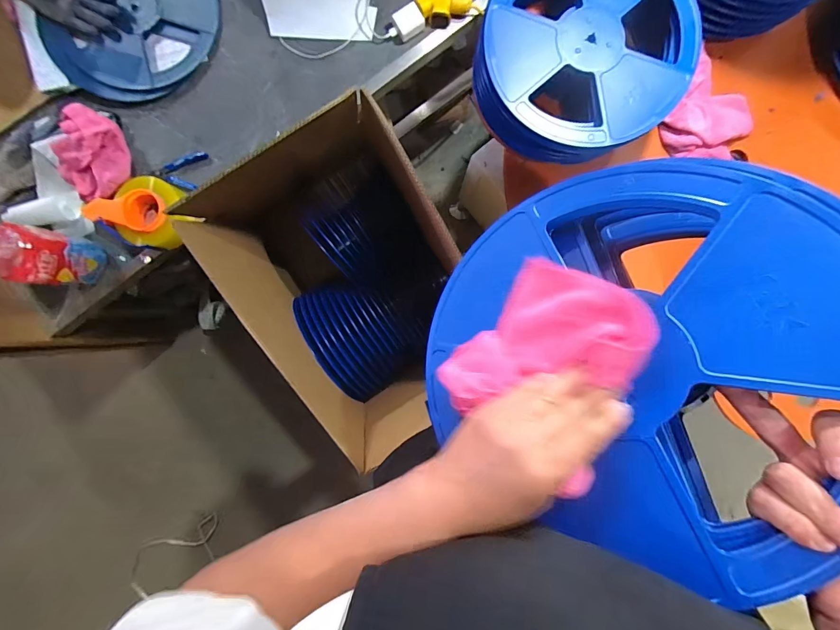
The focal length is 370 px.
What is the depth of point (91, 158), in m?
0.660
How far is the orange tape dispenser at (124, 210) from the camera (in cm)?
70.8
